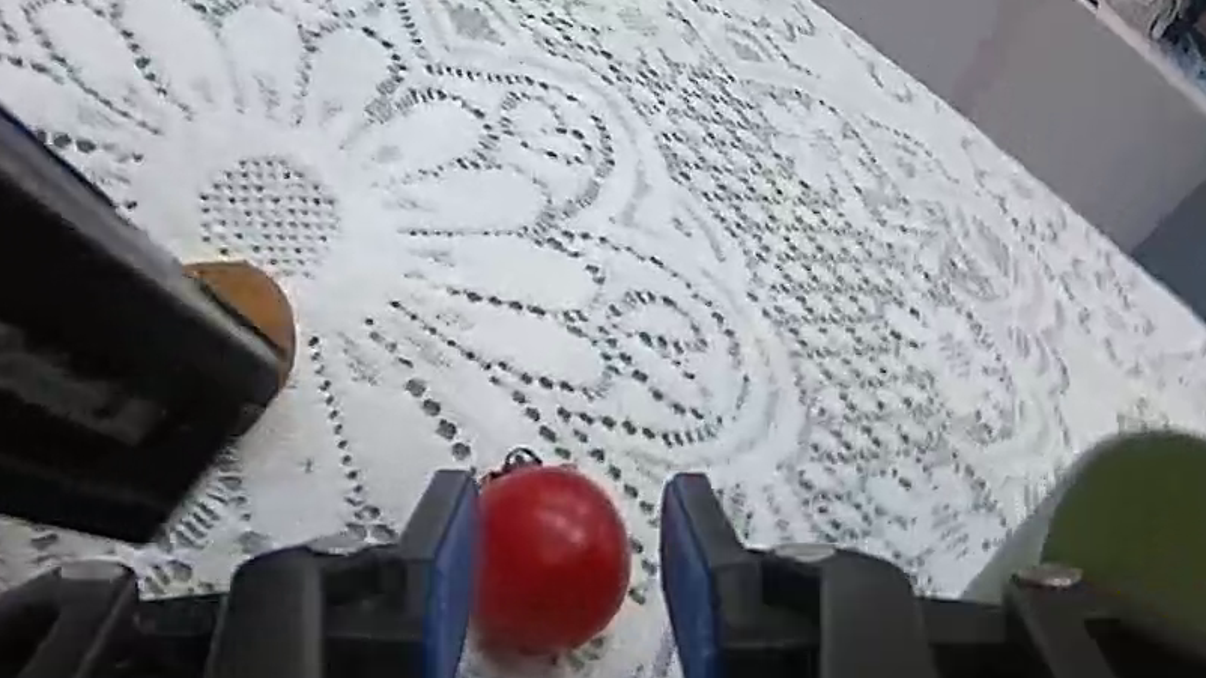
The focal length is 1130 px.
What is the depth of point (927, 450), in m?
0.287
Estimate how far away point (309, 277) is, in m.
0.219
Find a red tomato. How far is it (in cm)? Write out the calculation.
Position in the image: (554, 559)
Edges: (547, 652), (559, 466)
Size in pixels = √((559 - 547)² + (652 - 466)²) = 186 px
Actual size ≈ 3.1 cm
Distance from the camera = focal length · actual size / size in pixels = 1130 · 3.1 / 186 = 18.8 cm
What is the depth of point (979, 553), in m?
0.267
